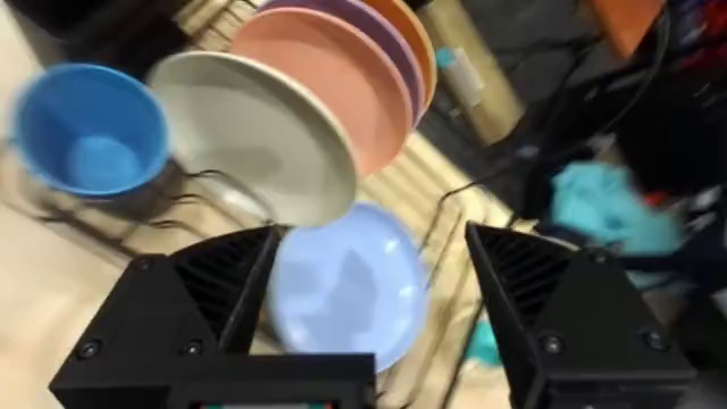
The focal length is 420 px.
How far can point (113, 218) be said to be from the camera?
35.5 centimetres

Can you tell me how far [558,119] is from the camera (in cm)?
229.4

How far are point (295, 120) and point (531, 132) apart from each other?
217.0cm

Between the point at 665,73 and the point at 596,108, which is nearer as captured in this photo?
the point at 665,73

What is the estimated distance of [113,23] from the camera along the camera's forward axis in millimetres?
266

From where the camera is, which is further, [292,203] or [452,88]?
[452,88]

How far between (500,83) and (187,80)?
6.208ft

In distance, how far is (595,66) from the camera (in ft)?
8.451

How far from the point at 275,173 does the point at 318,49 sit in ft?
0.373

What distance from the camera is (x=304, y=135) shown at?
0.322 m

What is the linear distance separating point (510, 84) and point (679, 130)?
0.806 m

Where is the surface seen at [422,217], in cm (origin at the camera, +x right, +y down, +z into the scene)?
(6.9, 2.4, 53.3)

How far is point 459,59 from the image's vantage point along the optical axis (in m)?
1.859

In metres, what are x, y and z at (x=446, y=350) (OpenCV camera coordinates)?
(0.098, 0.190, 0.519)

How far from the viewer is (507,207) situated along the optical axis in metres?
2.044

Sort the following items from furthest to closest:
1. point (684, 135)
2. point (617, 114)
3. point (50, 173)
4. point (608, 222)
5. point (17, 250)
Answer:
point (617, 114)
point (684, 135)
point (608, 222)
point (17, 250)
point (50, 173)

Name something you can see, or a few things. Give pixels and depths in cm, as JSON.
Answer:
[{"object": "plate", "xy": [261, 135], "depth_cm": 34.0}]

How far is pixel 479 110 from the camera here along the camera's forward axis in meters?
1.954
